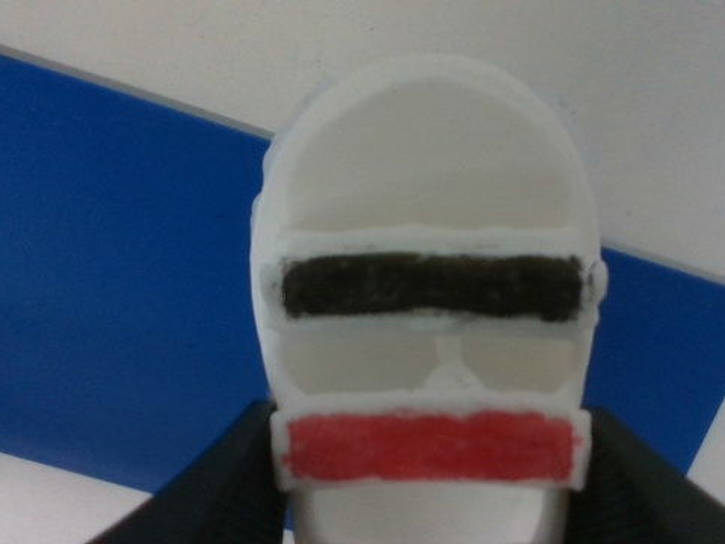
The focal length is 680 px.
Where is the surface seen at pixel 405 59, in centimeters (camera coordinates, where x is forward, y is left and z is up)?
(15.1, -1.0, 4.7)

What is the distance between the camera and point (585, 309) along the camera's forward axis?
13.5cm

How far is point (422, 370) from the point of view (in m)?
0.09

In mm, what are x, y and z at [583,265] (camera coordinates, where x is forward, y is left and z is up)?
(126, -41, 1)

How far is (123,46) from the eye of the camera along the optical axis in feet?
0.50

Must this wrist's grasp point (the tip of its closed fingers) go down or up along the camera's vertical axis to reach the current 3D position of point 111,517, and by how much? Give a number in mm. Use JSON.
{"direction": "down", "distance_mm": 32}

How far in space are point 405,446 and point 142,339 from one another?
4.04 inches

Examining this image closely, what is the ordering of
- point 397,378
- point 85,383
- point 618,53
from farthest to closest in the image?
1. point 85,383
2. point 618,53
3. point 397,378

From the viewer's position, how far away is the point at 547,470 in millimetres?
85

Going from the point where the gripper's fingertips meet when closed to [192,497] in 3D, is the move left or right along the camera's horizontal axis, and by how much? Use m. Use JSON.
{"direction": "left", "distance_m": 0.030}

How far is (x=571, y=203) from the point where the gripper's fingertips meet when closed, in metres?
0.07

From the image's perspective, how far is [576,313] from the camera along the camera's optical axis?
0.09 m

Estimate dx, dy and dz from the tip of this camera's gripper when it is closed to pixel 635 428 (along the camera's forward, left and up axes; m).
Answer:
(0.051, -0.059, -0.006)

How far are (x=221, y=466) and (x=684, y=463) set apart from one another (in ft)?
0.43

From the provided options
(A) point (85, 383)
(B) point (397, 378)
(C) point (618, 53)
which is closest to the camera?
(B) point (397, 378)

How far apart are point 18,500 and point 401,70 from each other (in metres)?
0.15

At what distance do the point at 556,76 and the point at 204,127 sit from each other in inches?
3.14

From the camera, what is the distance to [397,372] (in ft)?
0.29

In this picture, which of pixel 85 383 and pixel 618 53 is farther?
pixel 85 383

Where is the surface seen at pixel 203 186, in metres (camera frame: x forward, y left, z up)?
(0.159, 0.037, 0.020)

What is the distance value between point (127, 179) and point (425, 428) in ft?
0.35

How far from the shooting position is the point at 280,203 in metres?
0.10

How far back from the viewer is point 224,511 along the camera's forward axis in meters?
0.08

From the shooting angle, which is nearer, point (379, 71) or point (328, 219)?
point (328, 219)

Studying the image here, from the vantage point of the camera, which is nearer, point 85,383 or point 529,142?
point 529,142

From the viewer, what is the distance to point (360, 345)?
8.9 cm

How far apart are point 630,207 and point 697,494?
8.6cm
